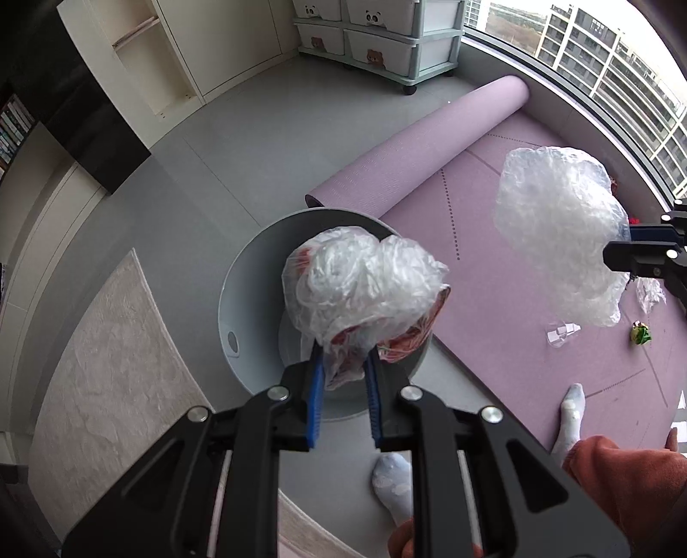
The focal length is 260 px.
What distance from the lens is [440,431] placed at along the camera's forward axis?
2.30 inches

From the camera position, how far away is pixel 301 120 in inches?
29.40

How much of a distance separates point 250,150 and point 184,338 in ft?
1.912

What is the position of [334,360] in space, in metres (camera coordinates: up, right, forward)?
(-0.031, -0.004, 0.097)

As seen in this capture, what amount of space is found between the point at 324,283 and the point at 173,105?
51.99 inches

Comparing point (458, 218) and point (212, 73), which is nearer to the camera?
point (458, 218)

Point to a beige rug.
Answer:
(107, 364)

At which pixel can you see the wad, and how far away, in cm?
(558, 231), 10.9 cm

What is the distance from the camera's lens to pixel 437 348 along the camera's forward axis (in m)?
0.493

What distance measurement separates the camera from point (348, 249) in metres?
0.097

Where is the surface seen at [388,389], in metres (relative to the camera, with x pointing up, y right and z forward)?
(-0.037, 0.014, 0.081)

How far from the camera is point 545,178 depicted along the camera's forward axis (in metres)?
0.113

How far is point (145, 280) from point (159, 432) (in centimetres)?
41.7

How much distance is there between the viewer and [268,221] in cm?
61.9

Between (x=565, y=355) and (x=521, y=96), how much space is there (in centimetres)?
88.0

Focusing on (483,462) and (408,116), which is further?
(408,116)

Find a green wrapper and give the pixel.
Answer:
(639, 334)

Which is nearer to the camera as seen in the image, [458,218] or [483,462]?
[483,462]

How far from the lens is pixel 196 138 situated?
2.553ft

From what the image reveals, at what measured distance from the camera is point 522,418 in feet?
1.359

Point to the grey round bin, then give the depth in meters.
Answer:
[240, 283], 0.292 meters
